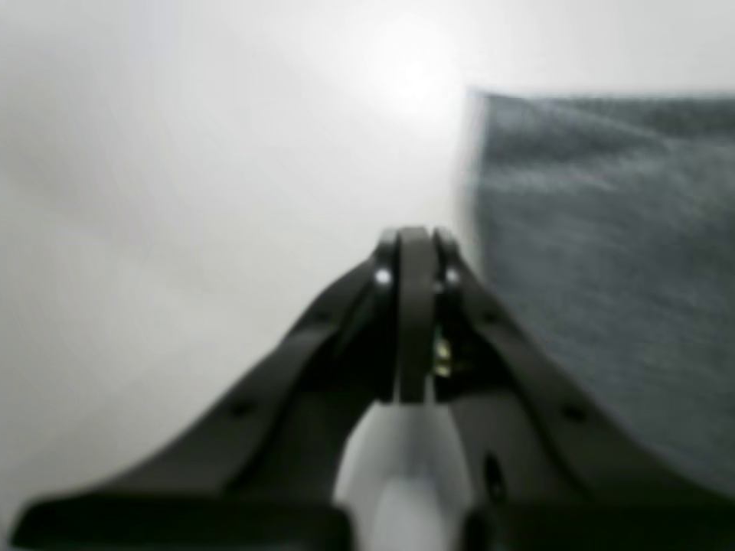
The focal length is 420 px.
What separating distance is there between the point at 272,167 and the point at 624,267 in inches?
5.57

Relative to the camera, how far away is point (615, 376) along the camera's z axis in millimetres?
136

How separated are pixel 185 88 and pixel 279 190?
6.0 centimetres

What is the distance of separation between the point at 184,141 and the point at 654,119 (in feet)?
0.610

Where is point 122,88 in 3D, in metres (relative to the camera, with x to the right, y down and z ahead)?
(-0.103, -0.079, 0.187)

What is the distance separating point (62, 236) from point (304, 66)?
0.125 meters

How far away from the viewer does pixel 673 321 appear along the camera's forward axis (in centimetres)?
14.1

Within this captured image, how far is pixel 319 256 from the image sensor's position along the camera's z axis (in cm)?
16.8

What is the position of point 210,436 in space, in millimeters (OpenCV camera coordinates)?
(-22, 23, 60)

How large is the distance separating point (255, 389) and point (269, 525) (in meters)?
0.031

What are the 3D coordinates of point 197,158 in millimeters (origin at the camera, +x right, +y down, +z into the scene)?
(-69, -48, 179)

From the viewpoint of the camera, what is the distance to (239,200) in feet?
0.574

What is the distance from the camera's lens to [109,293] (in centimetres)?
18.3

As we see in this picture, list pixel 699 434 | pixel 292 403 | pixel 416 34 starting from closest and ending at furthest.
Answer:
pixel 292 403 → pixel 699 434 → pixel 416 34

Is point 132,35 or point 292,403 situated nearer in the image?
point 292,403

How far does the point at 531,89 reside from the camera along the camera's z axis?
0.156 m

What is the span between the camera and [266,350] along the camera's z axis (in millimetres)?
171

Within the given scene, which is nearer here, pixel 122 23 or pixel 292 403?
pixel 292 403

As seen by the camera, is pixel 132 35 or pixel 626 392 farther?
pixel 132 35

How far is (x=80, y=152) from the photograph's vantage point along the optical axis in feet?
0.618

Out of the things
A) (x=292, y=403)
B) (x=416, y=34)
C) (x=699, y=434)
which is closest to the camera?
(x=292, y=403)

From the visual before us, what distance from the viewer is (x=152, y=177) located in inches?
7.18

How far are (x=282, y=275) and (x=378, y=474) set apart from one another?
0.287 feet
